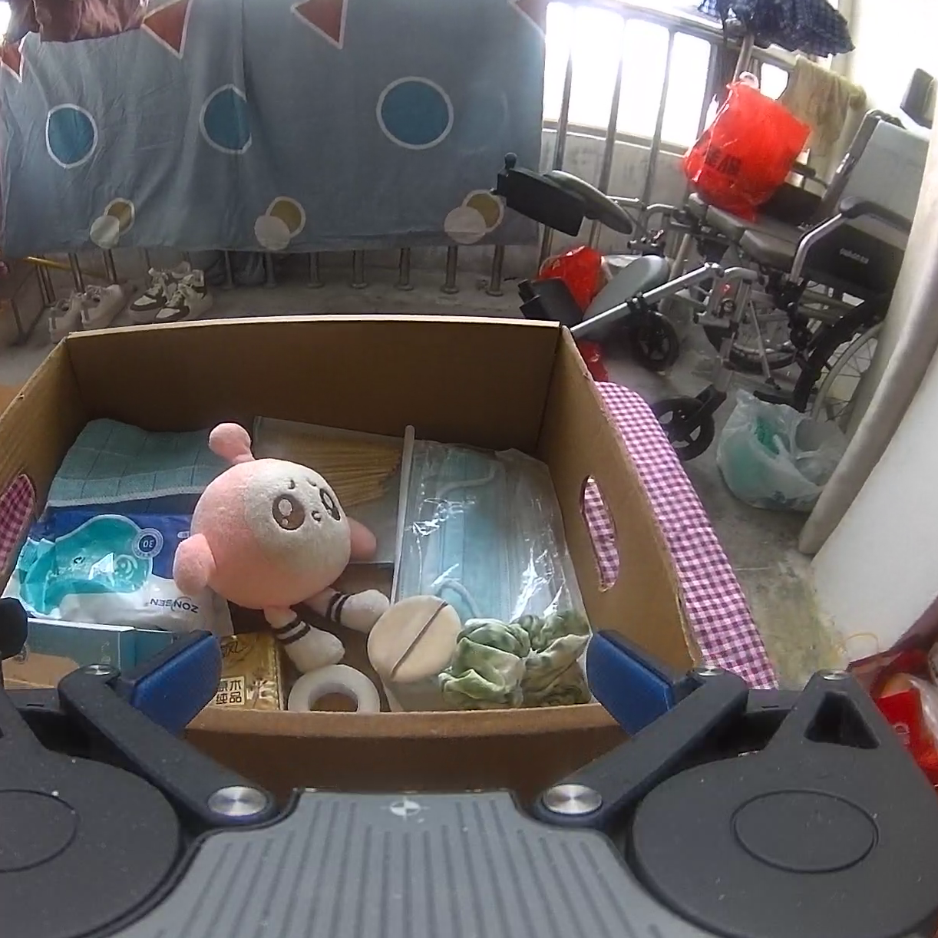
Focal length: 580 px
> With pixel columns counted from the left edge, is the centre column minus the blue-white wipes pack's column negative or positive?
positive
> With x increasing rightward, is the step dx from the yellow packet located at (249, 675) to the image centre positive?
yes
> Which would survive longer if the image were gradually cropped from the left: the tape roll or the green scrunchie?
the green scrunchie
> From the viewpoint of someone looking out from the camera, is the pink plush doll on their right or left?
left
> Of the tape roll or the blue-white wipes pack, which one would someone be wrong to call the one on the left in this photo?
the tape roll
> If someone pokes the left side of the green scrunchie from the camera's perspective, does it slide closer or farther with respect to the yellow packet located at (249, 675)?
farther
